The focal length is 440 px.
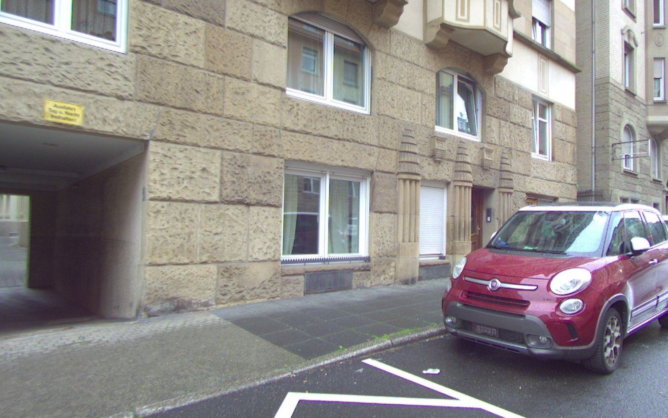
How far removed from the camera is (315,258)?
7.78 meters

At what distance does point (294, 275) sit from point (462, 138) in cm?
539

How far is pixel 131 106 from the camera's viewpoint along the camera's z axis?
5838mm

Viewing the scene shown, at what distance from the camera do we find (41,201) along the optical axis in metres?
13.1

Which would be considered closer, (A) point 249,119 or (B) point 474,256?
(B) point 474,256

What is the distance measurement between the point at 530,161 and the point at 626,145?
842 cm

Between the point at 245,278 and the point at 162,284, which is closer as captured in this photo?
the point at 162,284

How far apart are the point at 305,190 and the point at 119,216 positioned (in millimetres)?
5457

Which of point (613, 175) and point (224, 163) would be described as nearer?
point (224, 163)

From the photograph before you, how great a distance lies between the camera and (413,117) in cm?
919

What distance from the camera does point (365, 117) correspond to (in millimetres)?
8345

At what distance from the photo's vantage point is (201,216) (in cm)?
644

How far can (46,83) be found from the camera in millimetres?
5287

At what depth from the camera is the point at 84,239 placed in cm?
939

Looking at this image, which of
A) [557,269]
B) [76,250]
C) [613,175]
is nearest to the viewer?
[557,269]

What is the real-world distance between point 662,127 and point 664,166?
2.22 meters

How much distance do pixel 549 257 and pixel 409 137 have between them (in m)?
5.05

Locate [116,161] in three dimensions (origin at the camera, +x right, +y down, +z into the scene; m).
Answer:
(-3.59, -0.77, 7.50)

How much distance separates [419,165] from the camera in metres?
9.01

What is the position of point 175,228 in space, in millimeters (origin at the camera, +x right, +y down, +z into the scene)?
(-2175, 267, 6171)

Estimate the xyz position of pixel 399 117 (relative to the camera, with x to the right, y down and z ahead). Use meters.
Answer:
(1.34, -1.81, 8.95)

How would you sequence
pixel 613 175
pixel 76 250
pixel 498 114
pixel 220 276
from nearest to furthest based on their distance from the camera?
pixel 220 276
pixel 76 250
pixel 498 114
pixel 613 175

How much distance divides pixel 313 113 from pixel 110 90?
10.2ft
